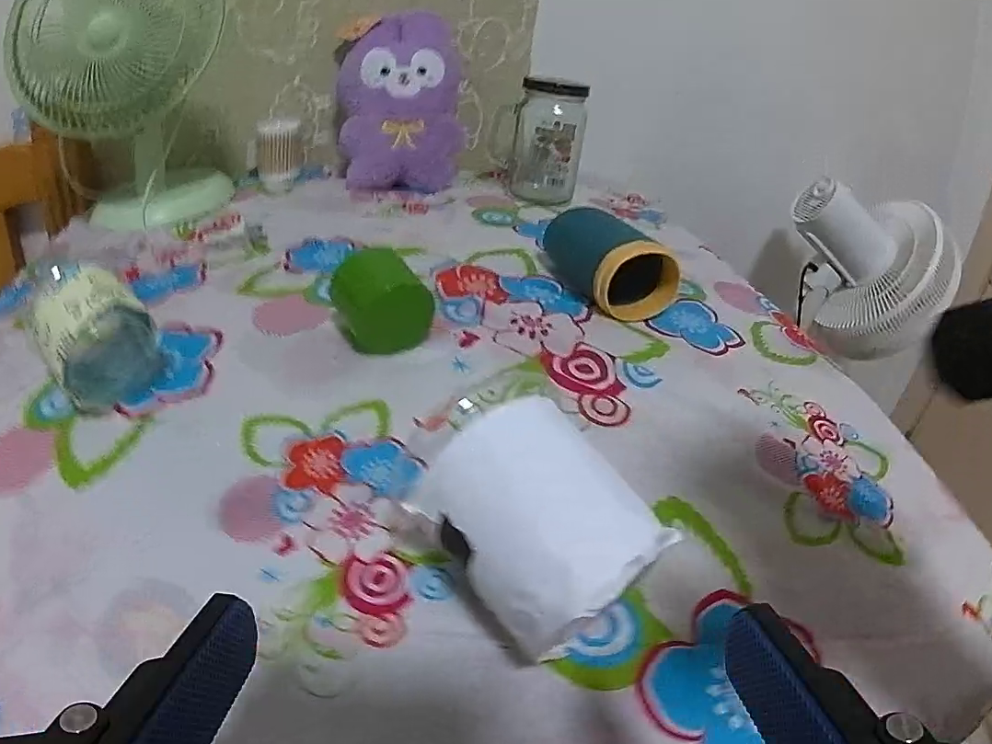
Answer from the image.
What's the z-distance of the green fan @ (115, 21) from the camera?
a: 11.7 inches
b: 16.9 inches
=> a: 11.7 inches
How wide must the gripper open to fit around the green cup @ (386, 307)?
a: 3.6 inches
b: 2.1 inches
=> b: 2.1 inches
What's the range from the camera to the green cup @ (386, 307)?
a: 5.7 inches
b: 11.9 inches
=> b: 11.9 inches
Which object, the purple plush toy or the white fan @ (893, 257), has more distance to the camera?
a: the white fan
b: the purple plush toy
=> a: the white fan
